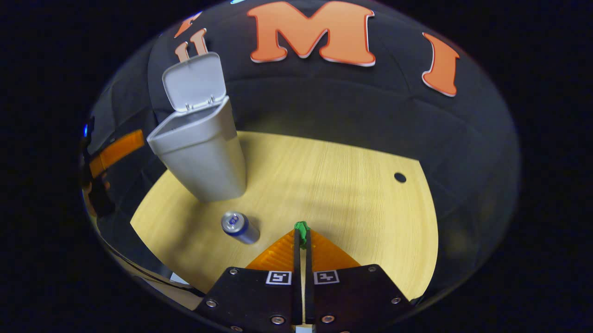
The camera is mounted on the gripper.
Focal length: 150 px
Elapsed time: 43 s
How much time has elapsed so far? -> 43 seconds have elapsed.
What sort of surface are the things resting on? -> They are resting on a light wood-grain tabletop.
How far is the desk near [352, 194] located from the bin near [198, 152]? -> 55 centimeters
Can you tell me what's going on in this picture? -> A fisheye view shows a gripper with orange parts and a small green item at its tip, above a pale table holding an open grey bin and a drink can, with big orange letters on a dark backdrop behind.
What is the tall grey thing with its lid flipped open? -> It is a trash bin with a hinged lid.
From where this photo was taken, how far away is the pop can near [238, 226]? -> 34 centimeters
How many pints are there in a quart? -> Two pints
